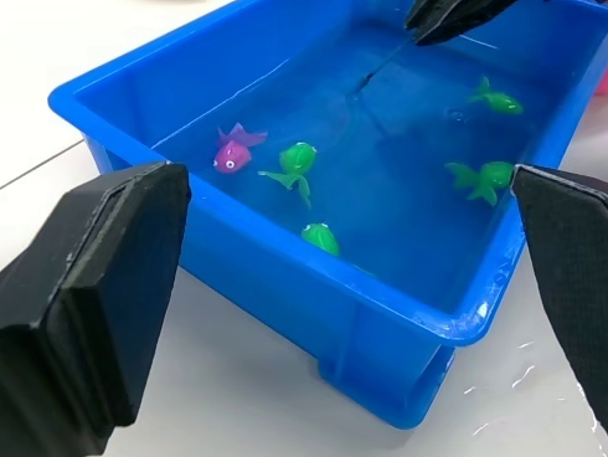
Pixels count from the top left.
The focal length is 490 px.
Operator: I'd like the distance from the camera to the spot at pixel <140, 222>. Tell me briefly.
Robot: The depth of the spot at pixel <140, 222> is 7.2 centimeters.
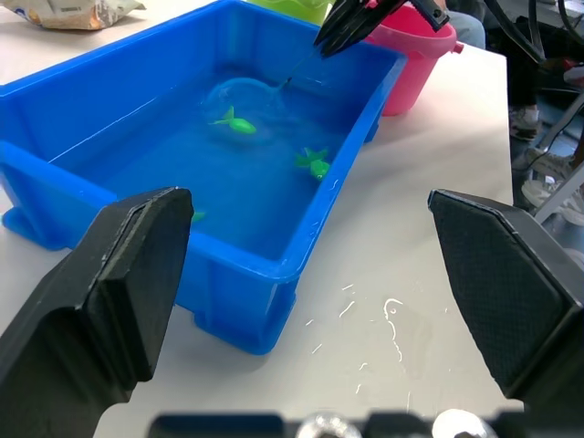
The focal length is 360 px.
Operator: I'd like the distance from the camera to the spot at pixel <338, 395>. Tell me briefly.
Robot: The depth of the spot at pixel <338, 395> is 17.6 centimeters.
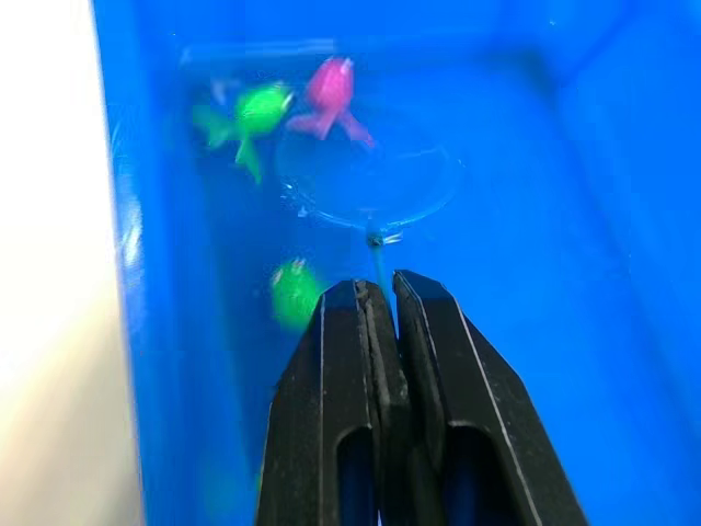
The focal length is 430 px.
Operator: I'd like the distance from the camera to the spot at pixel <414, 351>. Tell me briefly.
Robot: The depth of the spot at pixel <414, 351> is 6.8 centimeters.
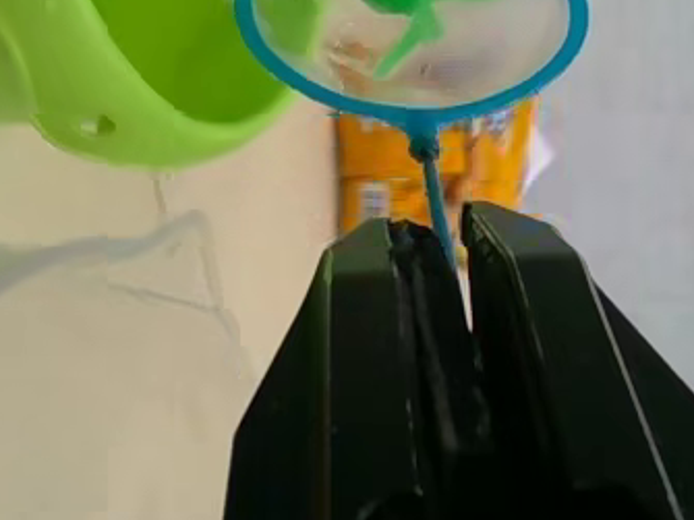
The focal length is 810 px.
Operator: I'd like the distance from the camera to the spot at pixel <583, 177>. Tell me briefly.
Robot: The depth of the spot at pixel <583, 177> is 69.6 centimeters.
